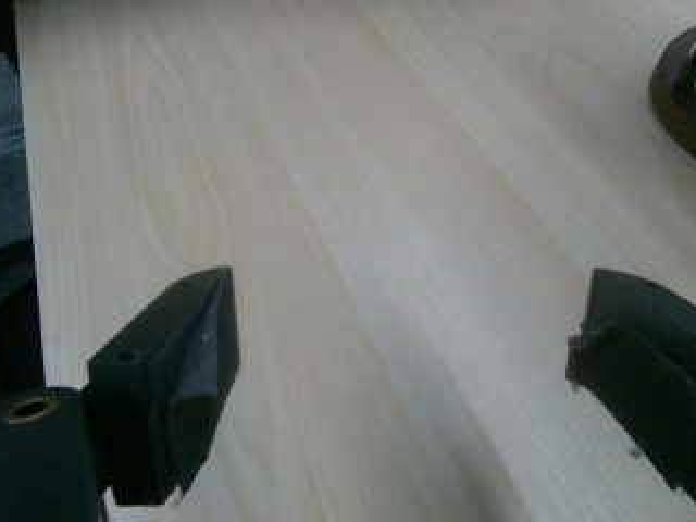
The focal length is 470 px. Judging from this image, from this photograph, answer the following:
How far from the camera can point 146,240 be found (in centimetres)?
19.3

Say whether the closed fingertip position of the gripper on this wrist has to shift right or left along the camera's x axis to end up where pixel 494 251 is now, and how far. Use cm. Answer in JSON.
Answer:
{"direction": "right", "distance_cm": 4.3}

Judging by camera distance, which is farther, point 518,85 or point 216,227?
point 518,85

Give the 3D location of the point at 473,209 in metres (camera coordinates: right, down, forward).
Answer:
(0.050, -0.020, 0.188)

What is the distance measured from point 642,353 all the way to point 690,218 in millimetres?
134

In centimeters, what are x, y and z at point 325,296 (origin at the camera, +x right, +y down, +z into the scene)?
(-0.8, 1.3, 17.3)

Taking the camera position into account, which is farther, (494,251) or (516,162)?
(516,162)

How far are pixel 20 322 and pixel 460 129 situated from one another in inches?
11.22

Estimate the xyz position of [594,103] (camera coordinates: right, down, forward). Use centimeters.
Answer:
(11.5, -7.4, 21.5)

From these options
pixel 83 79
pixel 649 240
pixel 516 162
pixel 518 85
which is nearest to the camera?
pixel 649 240

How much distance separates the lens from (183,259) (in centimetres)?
18.7

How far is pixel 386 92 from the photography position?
231 mm

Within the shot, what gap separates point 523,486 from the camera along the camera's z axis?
13.4 cm

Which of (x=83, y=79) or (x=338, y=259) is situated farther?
(x=83, y=79)

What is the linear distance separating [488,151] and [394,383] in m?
0.112

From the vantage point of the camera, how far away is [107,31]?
10.87 inches

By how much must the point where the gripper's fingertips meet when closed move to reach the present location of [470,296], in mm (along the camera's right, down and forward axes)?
(31, 6, 56)

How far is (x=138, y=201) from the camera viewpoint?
205 mm

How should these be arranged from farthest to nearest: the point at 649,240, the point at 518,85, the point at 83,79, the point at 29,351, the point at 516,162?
the point at 29,351 → the point at 83,79 → the point at 518,85 → the point at 516,162 → the point at 649,240

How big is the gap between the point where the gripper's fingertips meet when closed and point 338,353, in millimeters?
57

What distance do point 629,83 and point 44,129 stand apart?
11.18 inches

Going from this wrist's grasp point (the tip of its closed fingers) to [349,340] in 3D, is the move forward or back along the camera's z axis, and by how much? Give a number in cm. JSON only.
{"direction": "forward", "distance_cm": 5.1}

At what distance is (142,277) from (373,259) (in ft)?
0.291

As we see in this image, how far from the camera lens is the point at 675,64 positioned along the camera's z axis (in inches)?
8.09

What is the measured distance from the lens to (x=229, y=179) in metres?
0.208

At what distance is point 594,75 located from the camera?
8.90 inches

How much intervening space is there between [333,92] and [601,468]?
0.192 metres
